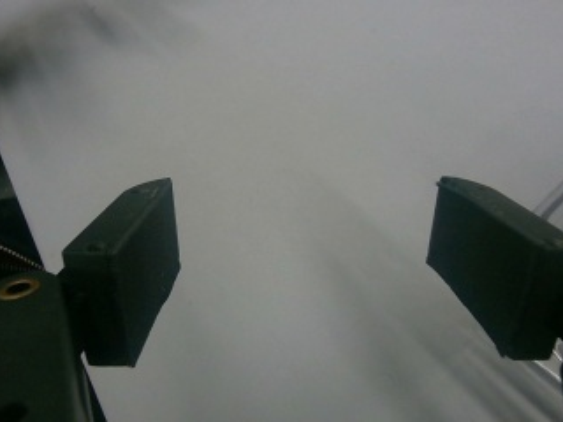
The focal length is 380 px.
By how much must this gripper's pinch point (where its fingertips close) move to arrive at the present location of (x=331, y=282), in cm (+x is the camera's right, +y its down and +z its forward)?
(1.5, 2.5, 5.7)

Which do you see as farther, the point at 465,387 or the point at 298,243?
the point at 298,243

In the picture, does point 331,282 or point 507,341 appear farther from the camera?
point 331,282

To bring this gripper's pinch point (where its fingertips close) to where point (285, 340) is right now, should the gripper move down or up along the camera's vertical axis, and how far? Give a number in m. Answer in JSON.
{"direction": "down", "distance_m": 0.048}

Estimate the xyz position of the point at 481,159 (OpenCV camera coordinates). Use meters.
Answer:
(0.094, -0.024, 0.180)

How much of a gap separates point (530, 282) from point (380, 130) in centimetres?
14.5

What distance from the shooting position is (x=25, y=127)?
0.29m

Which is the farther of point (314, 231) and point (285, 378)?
point (314, 231)

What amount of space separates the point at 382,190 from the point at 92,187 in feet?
0.58

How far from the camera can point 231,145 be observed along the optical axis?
0.23 m

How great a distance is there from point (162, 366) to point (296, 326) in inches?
2.49

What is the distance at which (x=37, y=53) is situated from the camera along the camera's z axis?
34.8 cm

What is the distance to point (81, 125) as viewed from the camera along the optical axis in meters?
0.28

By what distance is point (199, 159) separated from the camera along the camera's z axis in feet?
0.75

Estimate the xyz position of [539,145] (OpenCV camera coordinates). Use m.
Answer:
(0.118, -0.030, 0.176)

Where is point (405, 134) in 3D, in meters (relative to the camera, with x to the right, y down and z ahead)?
(0.064, -0.040, 0.199)

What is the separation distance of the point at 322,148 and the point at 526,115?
0.10m

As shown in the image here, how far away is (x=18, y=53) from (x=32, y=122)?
0.387 feet

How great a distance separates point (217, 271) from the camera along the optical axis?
0.19 meters

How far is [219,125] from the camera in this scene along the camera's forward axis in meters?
0.24

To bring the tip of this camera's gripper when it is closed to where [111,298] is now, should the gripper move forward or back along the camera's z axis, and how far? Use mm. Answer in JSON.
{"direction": "back", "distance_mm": 40}

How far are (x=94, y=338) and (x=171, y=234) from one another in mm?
33

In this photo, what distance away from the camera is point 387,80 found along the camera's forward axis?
0.22 m

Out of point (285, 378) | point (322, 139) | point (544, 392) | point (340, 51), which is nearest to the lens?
point (544, 392)

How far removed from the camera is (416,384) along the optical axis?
141mm

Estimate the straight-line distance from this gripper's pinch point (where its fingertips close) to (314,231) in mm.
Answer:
72

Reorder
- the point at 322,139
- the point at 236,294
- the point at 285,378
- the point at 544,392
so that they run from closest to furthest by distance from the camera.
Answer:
1. the point at 544,392
2. the point at 285,378
3. the point at 236,294
4. the point at 322,139
